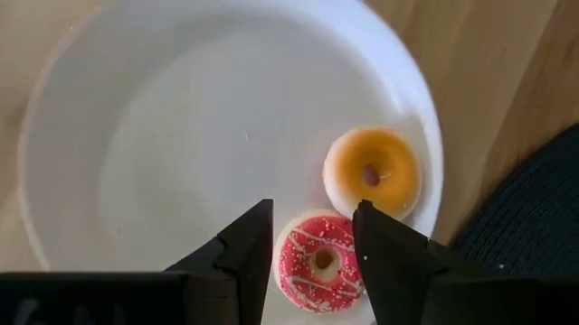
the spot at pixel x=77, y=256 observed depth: 141 mm
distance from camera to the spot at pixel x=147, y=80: 160 mm
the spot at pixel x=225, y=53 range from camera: 164 mm
